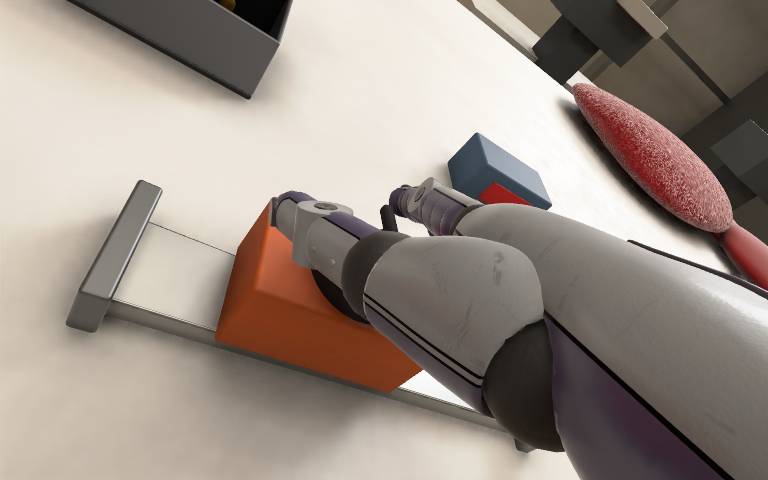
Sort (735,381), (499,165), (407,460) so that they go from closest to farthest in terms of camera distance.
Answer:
(735,381), (407,460), (499,165)

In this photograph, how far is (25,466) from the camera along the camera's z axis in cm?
15.6

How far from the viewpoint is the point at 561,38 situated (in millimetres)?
2172

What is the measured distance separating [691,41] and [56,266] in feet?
16.43

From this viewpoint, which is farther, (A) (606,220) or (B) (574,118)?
(B) (574,118)

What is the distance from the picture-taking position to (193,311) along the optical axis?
214mm

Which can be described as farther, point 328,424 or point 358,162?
point 358,162

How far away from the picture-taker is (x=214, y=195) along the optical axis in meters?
0.28

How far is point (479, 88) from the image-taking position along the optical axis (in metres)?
0.80

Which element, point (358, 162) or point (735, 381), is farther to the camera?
point (358, 162)

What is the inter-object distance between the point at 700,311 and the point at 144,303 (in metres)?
0.20

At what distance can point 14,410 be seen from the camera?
16.4cm

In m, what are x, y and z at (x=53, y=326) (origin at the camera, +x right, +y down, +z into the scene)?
(-0.134, 0.035, 0.187)

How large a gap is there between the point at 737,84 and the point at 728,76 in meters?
0.15

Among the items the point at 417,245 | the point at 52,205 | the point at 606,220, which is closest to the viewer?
the point at 417,245

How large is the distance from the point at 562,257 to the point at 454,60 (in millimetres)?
804

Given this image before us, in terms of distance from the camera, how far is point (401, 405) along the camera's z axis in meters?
0.27

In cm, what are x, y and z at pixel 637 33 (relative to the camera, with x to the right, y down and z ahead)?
(114.3, -93.1, 208.4)

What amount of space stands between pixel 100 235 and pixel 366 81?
0.37 meters

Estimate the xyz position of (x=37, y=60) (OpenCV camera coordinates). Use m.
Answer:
(-0.198, -0.103, 0.265)

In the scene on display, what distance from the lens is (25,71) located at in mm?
255

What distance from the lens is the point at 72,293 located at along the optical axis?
0.20 meters

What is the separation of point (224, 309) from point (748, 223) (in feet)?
14.79
